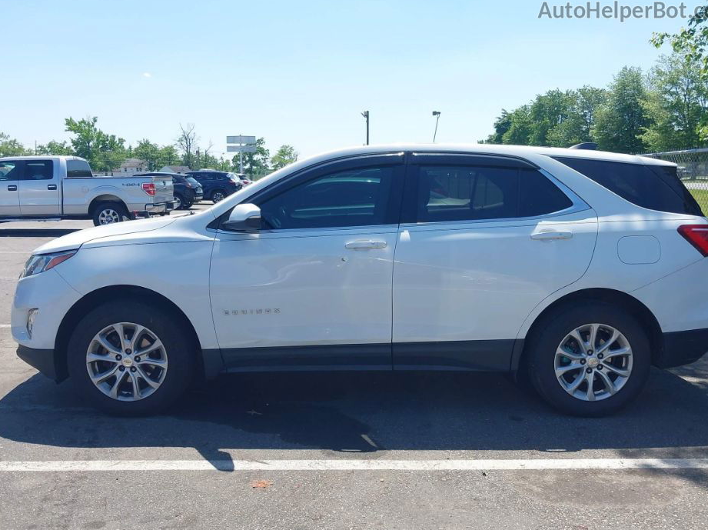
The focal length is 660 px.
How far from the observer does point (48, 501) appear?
3.47m

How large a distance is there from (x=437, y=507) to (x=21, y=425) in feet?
9.43

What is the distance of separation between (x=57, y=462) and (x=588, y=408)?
11.1 feet

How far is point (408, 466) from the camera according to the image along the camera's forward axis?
3.82 meters

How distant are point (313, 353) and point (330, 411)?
515 mm

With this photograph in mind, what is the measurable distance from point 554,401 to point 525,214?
1.28 m

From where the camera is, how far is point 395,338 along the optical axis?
4445mm

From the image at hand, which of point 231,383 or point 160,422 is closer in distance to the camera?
point 160,422

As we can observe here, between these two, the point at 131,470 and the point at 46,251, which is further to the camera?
the point at 46,251

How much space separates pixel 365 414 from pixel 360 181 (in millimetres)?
1625

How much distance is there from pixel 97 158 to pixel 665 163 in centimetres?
6362

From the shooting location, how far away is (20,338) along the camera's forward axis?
15.1 feet

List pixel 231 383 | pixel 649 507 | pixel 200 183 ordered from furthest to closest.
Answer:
1. pixel 200 183
2. pixel 231 383
3. pixel 649 507

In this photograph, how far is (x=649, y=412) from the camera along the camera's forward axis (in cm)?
462

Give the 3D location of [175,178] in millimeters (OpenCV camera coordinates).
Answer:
(-7443, -3629, 27927)

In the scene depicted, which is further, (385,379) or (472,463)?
(385,379)

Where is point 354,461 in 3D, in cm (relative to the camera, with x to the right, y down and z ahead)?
(0, 115, 391)

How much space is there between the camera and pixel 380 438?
423 centimetres

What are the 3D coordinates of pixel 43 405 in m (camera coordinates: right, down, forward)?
(-2.24, 1.01, 4.86)

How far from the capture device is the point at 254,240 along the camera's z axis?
4.44 m

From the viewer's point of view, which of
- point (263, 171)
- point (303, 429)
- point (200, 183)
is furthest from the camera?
point (263, 171)

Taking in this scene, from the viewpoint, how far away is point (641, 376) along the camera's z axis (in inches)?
176

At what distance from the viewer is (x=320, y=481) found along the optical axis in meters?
3.65
